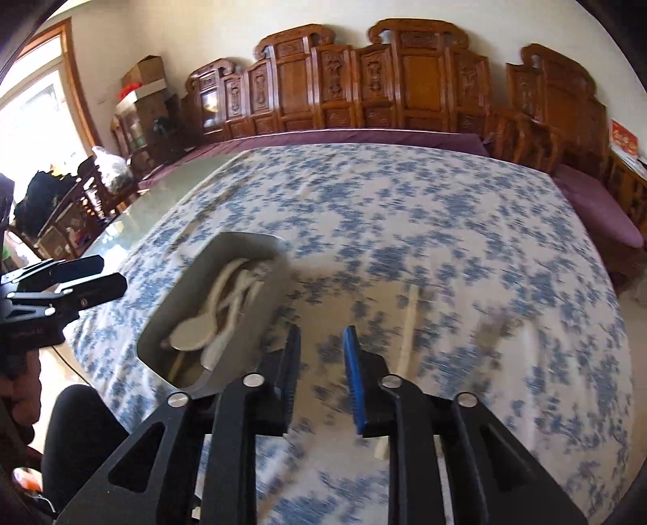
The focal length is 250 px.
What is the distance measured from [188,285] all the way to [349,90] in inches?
50.26

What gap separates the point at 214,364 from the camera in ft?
0.641

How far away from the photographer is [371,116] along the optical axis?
109.6cm

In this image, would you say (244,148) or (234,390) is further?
(244,148)

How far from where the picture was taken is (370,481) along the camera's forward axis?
0.151 m

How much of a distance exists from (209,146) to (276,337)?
1723 mm

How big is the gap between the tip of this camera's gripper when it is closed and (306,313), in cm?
15.6

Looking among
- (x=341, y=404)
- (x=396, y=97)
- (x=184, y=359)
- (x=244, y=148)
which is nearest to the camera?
(x=341, y=404)

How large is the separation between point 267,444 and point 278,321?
0.456ft

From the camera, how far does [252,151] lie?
0.750 metres

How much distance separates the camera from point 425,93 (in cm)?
91.0

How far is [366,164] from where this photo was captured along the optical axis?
52.9cm

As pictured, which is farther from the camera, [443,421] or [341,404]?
[341,404]

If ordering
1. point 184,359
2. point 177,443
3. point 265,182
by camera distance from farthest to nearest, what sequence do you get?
point 265,182 → point 184,359 → point 177,443

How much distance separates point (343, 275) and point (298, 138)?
1091mm

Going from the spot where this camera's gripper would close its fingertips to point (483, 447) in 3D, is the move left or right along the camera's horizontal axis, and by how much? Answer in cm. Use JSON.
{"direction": "right", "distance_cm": 4.2}

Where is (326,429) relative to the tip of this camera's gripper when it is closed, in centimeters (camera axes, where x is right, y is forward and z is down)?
(0.3, 6.2, 10.4)

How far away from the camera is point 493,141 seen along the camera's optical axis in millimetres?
765

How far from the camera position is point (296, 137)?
1.160 m

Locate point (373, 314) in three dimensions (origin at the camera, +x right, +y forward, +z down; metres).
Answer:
(0.057, 0.268, 0.046)

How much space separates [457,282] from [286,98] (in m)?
1.436

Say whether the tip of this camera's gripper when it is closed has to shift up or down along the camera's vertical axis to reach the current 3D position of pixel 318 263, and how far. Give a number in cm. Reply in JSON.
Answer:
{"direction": "up", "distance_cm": 4.9}

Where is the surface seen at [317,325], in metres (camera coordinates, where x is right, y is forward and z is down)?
(-0.005, 0.270, 0.058)

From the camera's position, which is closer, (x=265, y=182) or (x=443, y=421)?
(x=443, y=421)

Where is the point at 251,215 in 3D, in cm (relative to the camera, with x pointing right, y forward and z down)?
(-13.4, 45.3, -10.9)

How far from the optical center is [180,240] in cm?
44.1

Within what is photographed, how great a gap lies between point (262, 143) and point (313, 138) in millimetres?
303
